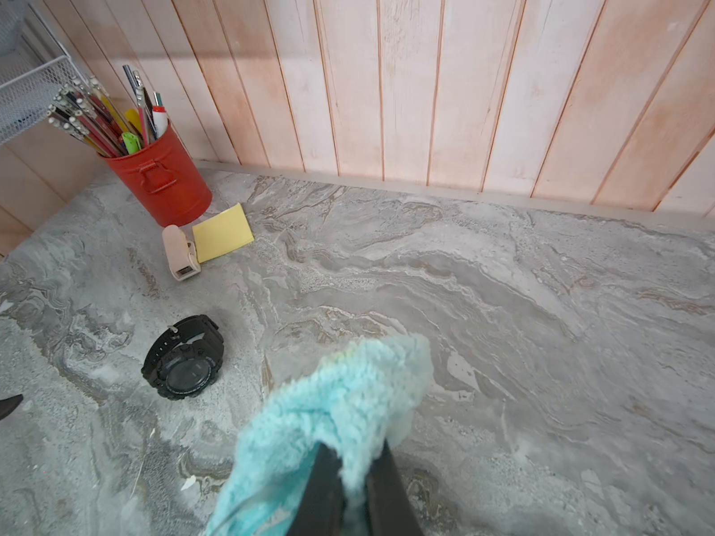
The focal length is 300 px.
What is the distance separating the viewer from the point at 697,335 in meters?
0.27

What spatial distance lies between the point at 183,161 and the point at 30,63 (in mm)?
328

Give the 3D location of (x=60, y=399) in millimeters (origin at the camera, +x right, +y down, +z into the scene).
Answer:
(-319, 132, 318)

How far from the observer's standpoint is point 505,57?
318mm

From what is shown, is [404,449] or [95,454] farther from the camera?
[95,454]

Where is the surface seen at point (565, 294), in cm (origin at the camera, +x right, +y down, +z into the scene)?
(21.1, 2.5, 30.7)

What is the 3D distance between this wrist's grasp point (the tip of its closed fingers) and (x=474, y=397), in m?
0.20

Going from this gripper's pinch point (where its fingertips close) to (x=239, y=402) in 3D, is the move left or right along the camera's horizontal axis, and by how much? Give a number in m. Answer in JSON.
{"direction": "left", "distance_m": 0.119}

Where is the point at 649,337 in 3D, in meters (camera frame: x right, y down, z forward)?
(0.262, 0.059, 0.273)

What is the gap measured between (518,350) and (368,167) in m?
0.32

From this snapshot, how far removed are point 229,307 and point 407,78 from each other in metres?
0.34

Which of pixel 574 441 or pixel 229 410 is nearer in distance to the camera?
pixel 574 441

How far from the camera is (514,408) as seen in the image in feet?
0.84

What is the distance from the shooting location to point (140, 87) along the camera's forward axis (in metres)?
0.40

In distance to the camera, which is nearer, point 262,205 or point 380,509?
point 380,509

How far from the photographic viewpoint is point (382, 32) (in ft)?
1.12

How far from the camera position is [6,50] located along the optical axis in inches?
17.37

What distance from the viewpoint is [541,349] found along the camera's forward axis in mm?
279

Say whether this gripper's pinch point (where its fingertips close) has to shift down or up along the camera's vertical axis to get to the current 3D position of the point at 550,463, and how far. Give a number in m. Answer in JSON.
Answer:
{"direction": "down", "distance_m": 0.089}

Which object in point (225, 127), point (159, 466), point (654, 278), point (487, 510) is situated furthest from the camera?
point (225, 127)

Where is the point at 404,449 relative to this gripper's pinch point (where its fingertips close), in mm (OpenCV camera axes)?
(34, 90, 154)

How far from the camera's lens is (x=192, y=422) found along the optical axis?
0.29 metres

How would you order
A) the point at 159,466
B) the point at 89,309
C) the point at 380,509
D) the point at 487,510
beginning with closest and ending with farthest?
the point at 380,509 → the point at 487,510 → the point at 159,466 → the point at 89,309

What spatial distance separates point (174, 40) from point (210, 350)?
434 mm

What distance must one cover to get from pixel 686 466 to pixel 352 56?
1.557 ft

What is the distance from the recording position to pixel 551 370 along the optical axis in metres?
0.27

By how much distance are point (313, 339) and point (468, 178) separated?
0.985 ft
